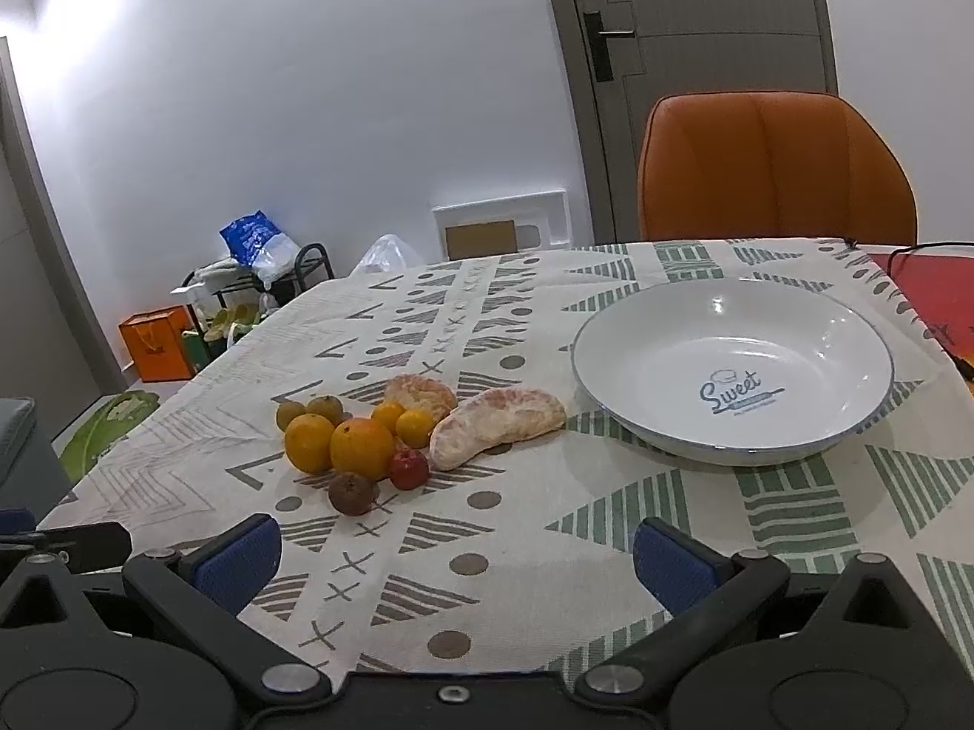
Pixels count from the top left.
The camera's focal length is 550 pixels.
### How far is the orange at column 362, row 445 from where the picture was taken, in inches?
I'd estimate 12.9 inches.

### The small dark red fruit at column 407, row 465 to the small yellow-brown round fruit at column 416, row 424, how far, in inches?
Close to 1.5 inches.

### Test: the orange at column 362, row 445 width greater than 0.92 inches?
Yes

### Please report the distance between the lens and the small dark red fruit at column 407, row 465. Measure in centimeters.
Estimated at 32.0 centimeters.

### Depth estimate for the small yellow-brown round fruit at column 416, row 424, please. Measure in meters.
It's about 0.352 meters away.

